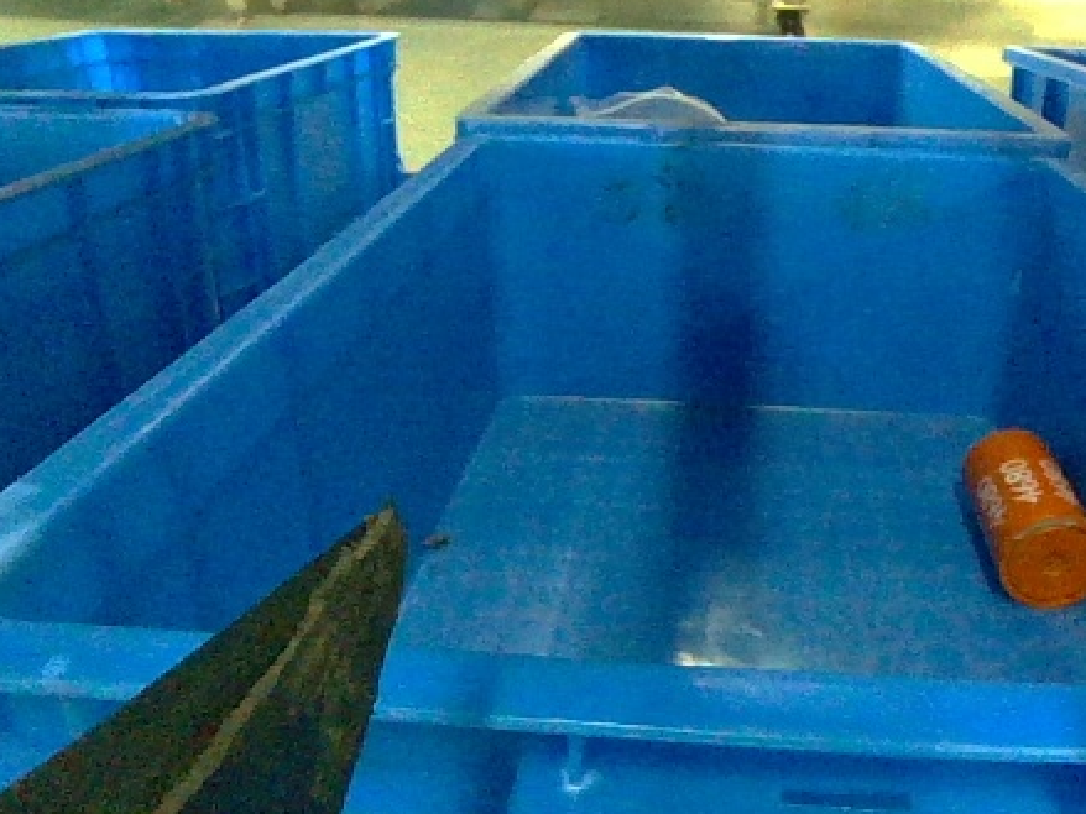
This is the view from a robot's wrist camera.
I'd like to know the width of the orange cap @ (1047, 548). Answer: In reality, the orange cap @ (1047, 548) is 41 millimeters wide.
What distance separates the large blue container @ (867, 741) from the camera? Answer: Along the camera's viewing axis, the large blue container @ (867, 741) is 149 millimeters out.
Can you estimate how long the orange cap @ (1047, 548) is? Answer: Lengthwise, the orange cap @ (1047, 548) comes in at around 85 millimeters.
